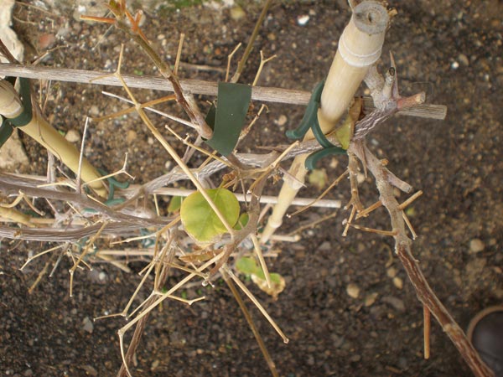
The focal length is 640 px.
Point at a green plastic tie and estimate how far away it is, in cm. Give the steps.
Location: (315, 129)
Edges: (314, 167), (316, 85)
Size in the image = √((316 − 314)² + (167 − 85)²) = 82 px
Actual size ≈ 6.0 cm
Depth = focal length × actual size / size in the image = 640 × 6.0 / 82 = 46.8 cm
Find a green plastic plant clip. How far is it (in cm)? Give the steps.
Location: (228, 116)
Edges: (219, 152), (236, 84)
Size in the image = √((236 − 219)² + (152 − 84)²) = 70 px
Actual size ≈ 4.7 cm
Depth = focal length × actual size / size in the image = 640 × 4.7 / 70 = 43.0 cm
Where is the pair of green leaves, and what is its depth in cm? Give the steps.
Location: (206, 214)
Edges: (183, 224), (238, 202)
Size in the image = √((238 − 183)² + (224 − 202)²) = 59 px
Actual size ≈ 4.1 cm
Depth = focal length × actual size / size in the image = 640 × 4.1 / 59 = 44.5 cm
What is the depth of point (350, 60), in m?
0.406
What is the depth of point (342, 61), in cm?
41.0
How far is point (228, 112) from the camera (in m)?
0.435
